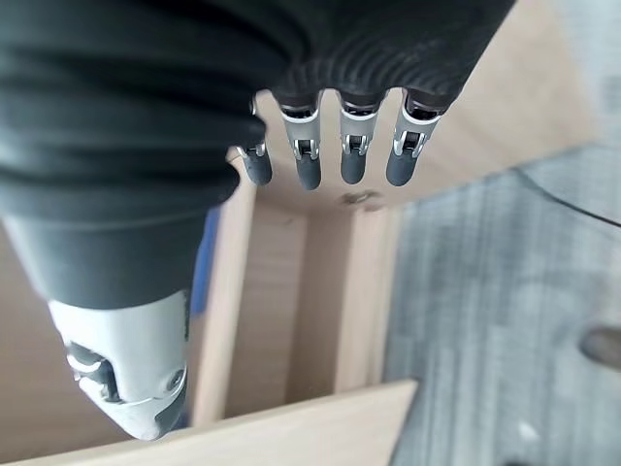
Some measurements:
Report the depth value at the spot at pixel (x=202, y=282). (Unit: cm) 61.8 cm
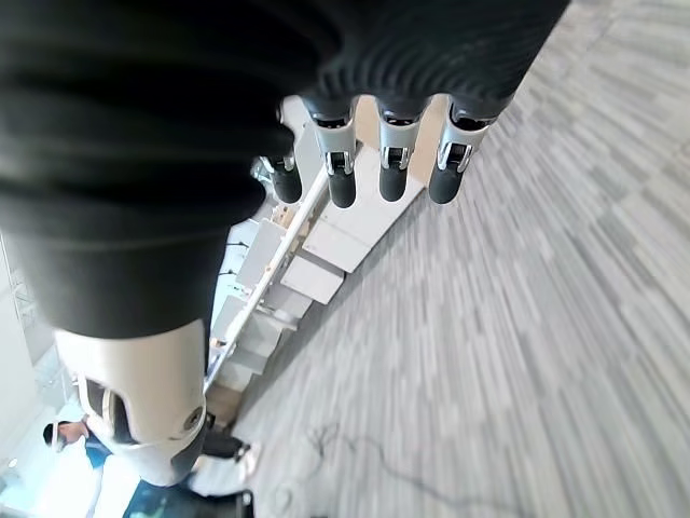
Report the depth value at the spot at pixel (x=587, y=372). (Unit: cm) 82.0 cm
